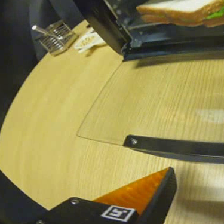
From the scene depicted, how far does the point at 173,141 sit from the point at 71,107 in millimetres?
224

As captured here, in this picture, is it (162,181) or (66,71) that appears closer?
(162,181)

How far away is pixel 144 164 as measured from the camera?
21.0cm

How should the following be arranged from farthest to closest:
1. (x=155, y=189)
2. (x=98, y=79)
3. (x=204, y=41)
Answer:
1. (x=98, y=79)
2. (x=204, y=41)
3. (x=155, y=189)

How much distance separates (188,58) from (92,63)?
0.726 feet

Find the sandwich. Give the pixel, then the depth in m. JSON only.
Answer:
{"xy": [196, 5], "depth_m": 0.181}

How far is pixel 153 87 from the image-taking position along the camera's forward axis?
0.261 m

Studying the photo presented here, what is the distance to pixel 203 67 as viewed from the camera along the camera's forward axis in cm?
22.9

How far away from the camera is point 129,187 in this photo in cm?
12.9

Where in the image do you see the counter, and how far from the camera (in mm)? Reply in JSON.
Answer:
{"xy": [58, 164], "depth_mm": 310}

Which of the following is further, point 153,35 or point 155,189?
point 153,35

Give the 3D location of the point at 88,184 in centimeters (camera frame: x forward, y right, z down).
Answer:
(24.9, -4.1, 10.5)

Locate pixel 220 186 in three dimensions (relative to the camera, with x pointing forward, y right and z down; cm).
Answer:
(14.7, 9.0, 8.1)

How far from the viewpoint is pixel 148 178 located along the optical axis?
0.141 metres

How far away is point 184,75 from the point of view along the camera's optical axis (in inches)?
9.45

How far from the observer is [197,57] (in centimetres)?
24.5

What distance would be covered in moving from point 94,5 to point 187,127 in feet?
0.727

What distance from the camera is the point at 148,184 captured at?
131 millimetres

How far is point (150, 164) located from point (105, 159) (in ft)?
0.220
